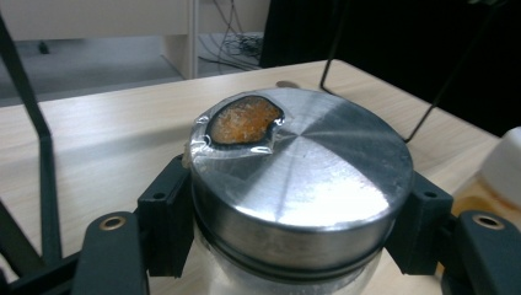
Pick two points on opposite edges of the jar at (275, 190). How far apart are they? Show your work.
True size: about 5.6 cm
Edge pixels: (193, 190), (409, 192)
Apparent size = sqrt((409 - 193)^2 + (192 - 190)^2) = 216 px
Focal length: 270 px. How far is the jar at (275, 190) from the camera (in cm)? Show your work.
Distance = focal length * true size / apparent size = 270 * 5.6 / 216 = 7.0 cm
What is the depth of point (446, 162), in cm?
46.7
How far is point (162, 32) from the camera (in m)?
1.632
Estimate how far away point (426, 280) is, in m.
0.277
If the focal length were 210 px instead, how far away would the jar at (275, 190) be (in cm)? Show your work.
Distance = focal length * true size / apparent size = 210 * 5.6 / 216 = 5.4 cm
